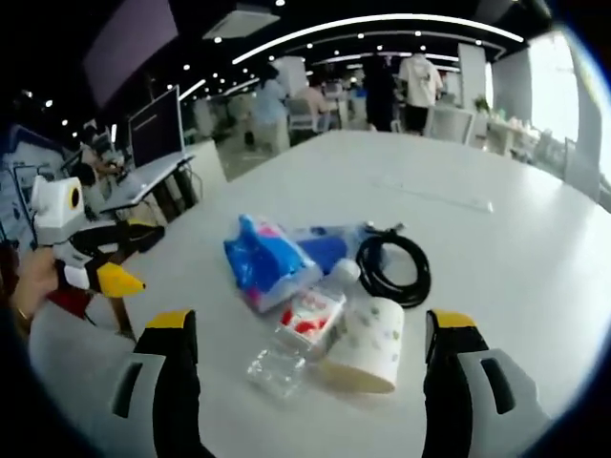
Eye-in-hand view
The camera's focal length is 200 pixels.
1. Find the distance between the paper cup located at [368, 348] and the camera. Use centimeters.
12.9 cm
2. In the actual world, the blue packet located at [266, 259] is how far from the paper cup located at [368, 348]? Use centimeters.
16.6 cm
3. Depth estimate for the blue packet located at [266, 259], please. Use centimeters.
25.2 cm
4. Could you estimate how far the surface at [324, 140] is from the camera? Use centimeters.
88.0 cm
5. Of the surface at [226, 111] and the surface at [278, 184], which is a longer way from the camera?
The surface at [226, 111]
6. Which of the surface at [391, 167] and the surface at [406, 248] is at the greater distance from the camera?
The surface at [391, 167]
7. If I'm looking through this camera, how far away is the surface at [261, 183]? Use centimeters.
57.4 cm
